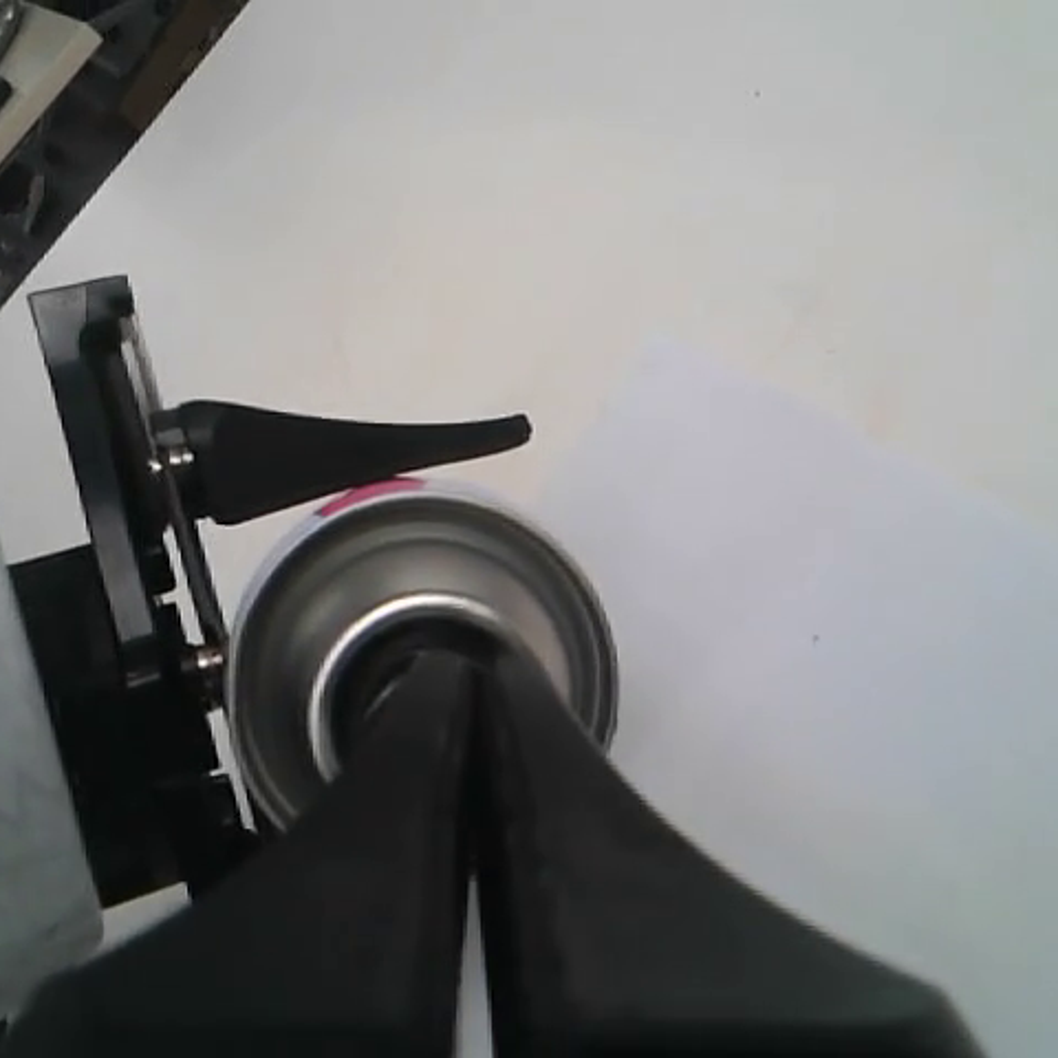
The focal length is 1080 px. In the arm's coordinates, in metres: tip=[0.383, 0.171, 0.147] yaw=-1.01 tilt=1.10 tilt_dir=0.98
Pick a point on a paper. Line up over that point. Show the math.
Paper: pixel (895, 704)
Where the gripper would land: (936, 998)
Error right in the picture ≈ 0.005 m, after correcting for the viewing angle (in raw pixels, the point is left of the landing spot)
Error up in the picture ≈ 0.065 m
Picture right, in the arm's axes = (cos(yaw), sin(yaw)) = (cos(-1.01), sin(-1.01)) = (0.532, -0.847)
Picture up, in the arm's axes = (-sin(yaw), cos(yaw)) = (0.847, 0.532)
Move = error right × picture right + error up × picture up = 0.005 × (0.532, -0.847) + 0.065 × (0.847, 0.532) = (0.058, 0.030) m
Target = tip + move = (0.383, 0.171) + (0.058, 0.030) = (0.441, 0.201) m
Distance to move = √(0.058² + 0.030²) = 0.065 m
Already lined up (within 0.02 m)? 0.065 ≥ 0.02, so no
